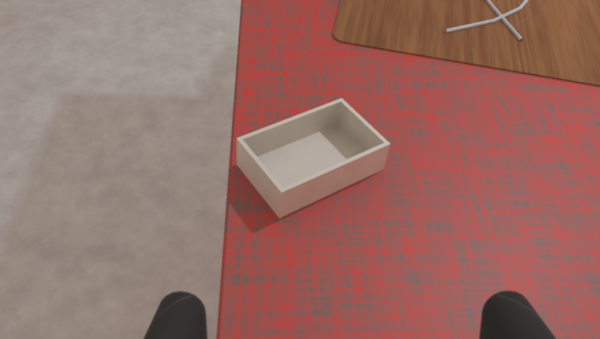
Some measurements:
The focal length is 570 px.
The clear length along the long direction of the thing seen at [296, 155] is 8.3 cm.
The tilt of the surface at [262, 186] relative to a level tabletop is 90°.
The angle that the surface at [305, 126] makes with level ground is 90°.
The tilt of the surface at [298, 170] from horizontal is 0°.
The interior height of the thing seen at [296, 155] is 2.2 cm.
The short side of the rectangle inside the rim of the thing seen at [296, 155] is 5.0 cm.
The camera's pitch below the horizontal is 46°.
